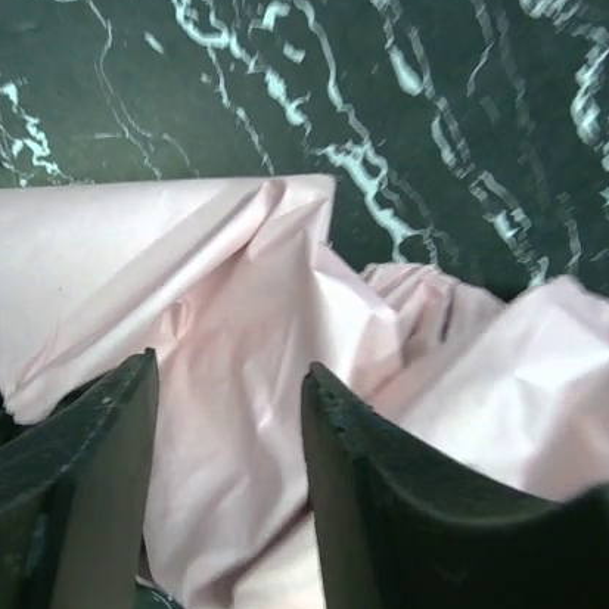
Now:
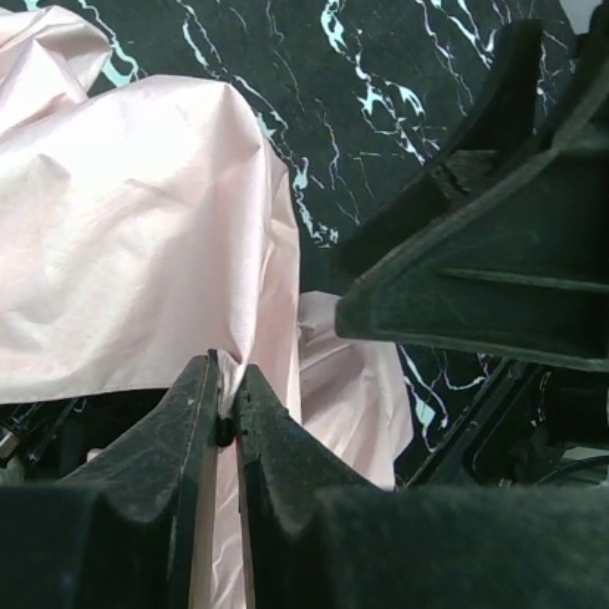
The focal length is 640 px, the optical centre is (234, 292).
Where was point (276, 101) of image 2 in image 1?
[521, 196]
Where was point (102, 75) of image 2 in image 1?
[347, 182]
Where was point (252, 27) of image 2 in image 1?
[503, 118]
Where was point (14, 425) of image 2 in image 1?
hidden
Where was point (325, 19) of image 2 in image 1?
[575, 107]
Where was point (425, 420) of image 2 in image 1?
out of view
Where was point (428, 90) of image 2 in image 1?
out of view
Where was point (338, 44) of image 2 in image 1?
[586, 135]
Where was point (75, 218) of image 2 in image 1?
hidden
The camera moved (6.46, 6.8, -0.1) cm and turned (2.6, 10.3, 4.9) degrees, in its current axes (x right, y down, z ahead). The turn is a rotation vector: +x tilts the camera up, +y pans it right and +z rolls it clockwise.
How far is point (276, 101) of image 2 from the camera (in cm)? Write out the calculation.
Same point in image 1: (521, 196)
Lens distortion: small
With the camera's turn undone = (521, 196) rotated by (-2.6, -10.3, -4.9) degrees = (383, 213)
Parallax in y = 213 - 101 = 112 px
Pixels from centre = 213 - 292 = -79 px
Depth = (focal length · move down - pixels from centre · move ahead) / parallax = (640 · 6.8 - (-79) · (-0.1)) / 112 = (4352 - 7.9) / 112 = 4344.1 / 112 = 38.8 cm
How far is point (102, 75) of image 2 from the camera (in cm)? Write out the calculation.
Same point in image 1: (347, 182)
Lens distortion: small
With the camera's turn undone = (347, 182) rotated by (-2.6, -10.3, -4.9) degrees = (222, 209)
Parallax in y = 209 - 75 = 134 px
Pixels from centre = 209 - 292 = -83 px
Depth = (focal length · move down - pixels from centre · move ahead) / parallax = (640 · 6.8 - (-83) · (-0.1)) / 134 = (4352 - 8.3) / 134 = 4343.7 / 134 = 32.4 cm
